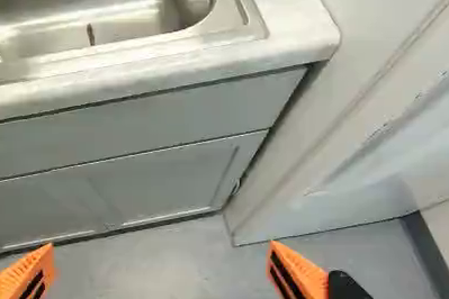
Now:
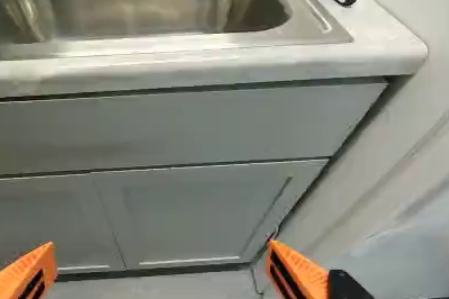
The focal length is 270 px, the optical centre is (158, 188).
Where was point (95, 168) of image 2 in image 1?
[53, 167]
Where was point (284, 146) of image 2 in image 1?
[224, 126]
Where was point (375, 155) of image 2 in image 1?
[304, 128]
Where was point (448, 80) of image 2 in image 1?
[355, 70]
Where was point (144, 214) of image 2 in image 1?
[112, 191]
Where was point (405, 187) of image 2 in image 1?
[325, 160]
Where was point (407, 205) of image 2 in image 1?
[327, 174]
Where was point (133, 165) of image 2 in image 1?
[88, 160]
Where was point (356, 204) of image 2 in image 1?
[293, 168]
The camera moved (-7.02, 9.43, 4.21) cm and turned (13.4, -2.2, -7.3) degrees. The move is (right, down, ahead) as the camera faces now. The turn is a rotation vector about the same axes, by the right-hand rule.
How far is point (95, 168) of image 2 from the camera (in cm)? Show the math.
Match in image 1: (53, 167)
Lens distortion: small
Without the rotation = (53, 167) rotated by (-13.4, 2.2, 7.3) degrees = (64, 218)
Disparity in y = 218 - 168 = 50 px
Pixels from centre = 218 - 188 = 30 px
Depth = (focal length * move down - pixels from centre * move ahead) / disparity = (270 * 9.43 - 30 * 4.21) / 50 = (2546.1 - 126.3) / 50 = 2419.8 / 50 = 48.4 cm
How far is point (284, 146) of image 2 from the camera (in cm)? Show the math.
Match in image 1: (224, 126)
Lens distortion: small
Without the rotation = (224, 126) rotated by (-13.4, 2.2, 7.3) degrees = (237, 199)
Disparity in y = 199 - 146 = 53 px
Pixels from centre = 199 - 188 = 11 px
Depth = (focal length * move down - pixels from centre * move ahead) / disparity = (270 * 9.43 - 11 * 4.21) / 53 = (2546.1 - 46.31) / 53 = 2499.79 / 53 = 47.2 cm
